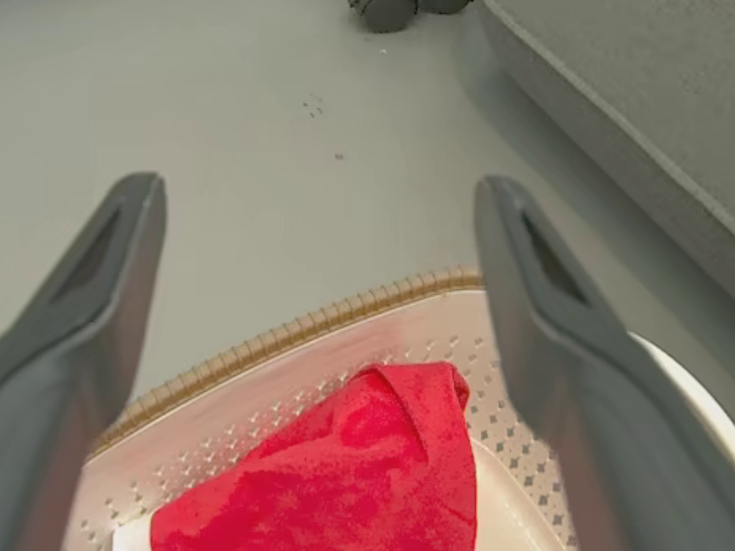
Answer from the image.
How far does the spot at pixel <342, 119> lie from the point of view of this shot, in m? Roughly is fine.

0.64m

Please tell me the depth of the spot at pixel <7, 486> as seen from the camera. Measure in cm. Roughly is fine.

7cm

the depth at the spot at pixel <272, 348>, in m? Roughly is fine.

0.36m

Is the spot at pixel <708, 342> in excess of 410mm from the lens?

Yes

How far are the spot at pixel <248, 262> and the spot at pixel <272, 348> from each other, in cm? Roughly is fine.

21cm

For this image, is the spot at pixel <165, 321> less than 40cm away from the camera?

No

